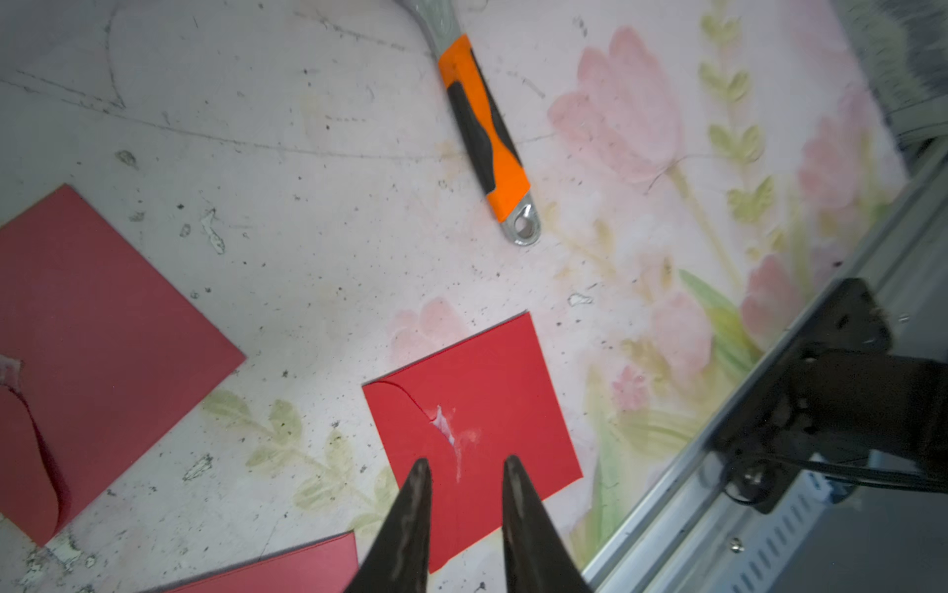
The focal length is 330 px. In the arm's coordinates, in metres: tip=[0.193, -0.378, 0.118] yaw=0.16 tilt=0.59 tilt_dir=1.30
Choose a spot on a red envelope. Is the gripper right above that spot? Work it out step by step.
Red envelope: pixel (492, 390)
Spot straight below the gripper: (420, 392)
Error right in the picture ≈ 0.044 m
Error up in the picture ≈ -0.002 m
Picture right, in the arm's axes = (cos(yaw), sin(yaw)) = (cos(0.16), sin(0.16)) = (0.987, 0.159)
Picture up, in the arm's axes = (-sin(yaw), cos(yaw)) = (-0.159, 0.987)
Move = error right × picture right + error up × picture up = 0.044 × (0.987, 0.159) + (-0.002) × (-0.159, 0.987) = (0.044, 0.005) m
Target = tip + move = (0.193, -0.378) + (0.044, 0.005) = (0.237, -0.373) m
Length of the move = √(0.044² + 0.005²) = 0.044 m
Lined up (within 0.02 m)? 0.044 ≥ 0.02, so no
